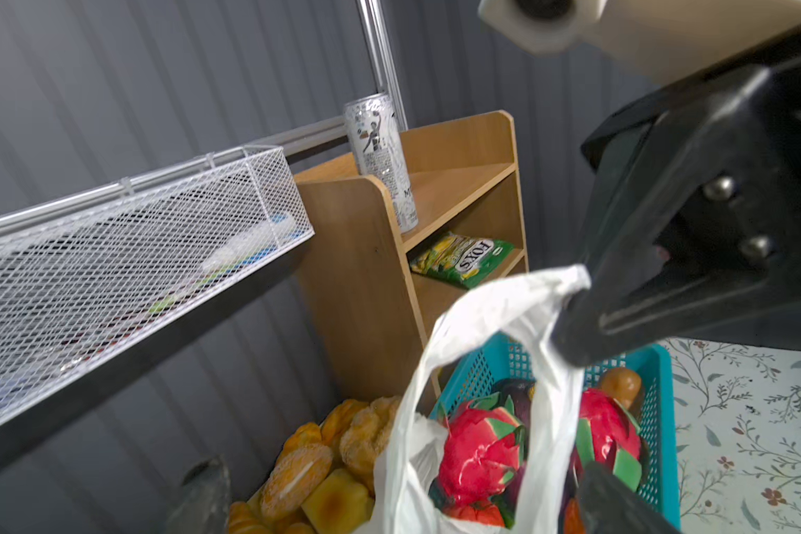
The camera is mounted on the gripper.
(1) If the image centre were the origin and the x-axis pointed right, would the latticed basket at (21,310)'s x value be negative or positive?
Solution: Negative.
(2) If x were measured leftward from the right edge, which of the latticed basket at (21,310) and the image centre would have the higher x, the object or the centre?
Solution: The object.
